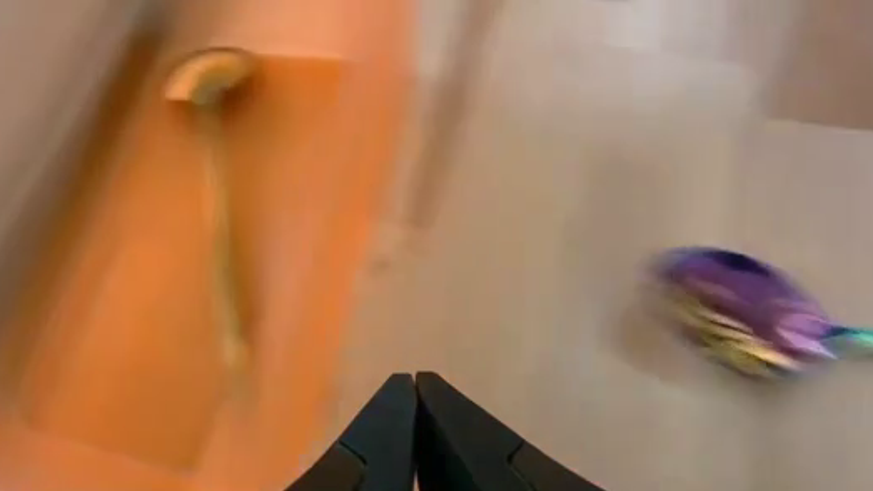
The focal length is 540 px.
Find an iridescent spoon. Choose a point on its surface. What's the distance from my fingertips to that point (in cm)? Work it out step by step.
Where the fingertips would meet: pixel (419, 400), depth ≈ 11.0 cm
Iridescent spoon: pixel (745, 314), depth ≈ 14.4 cm
Ahead = object depth - fingertip depth = 14.4 - 11.0 = 3.4 cm
Right of the fingertips ≈ 9.1 cm
Down from the fingertips ≈ -1.7 cm
Straight-line distance = sqrt(ahead^2 + right^2 + down^2) = sqrt(3.4^2 + 9.1^2 + (-1.7)^2) = 9.9 cm
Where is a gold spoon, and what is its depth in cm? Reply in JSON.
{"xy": [216, 69], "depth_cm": 21.7}
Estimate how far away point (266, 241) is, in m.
0.191
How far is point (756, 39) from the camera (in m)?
0.191
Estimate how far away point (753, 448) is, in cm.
14.5
